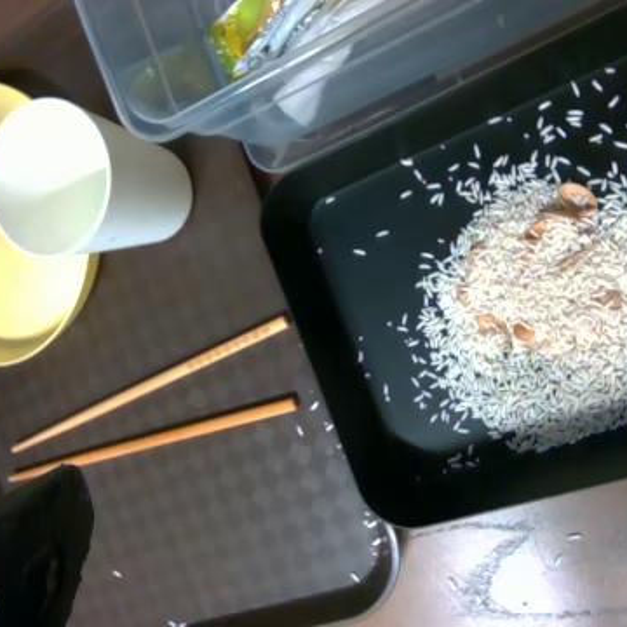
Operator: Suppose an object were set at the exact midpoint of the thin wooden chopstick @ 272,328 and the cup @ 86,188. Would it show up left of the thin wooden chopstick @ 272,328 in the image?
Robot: Yes
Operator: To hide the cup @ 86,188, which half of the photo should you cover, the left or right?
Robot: Left
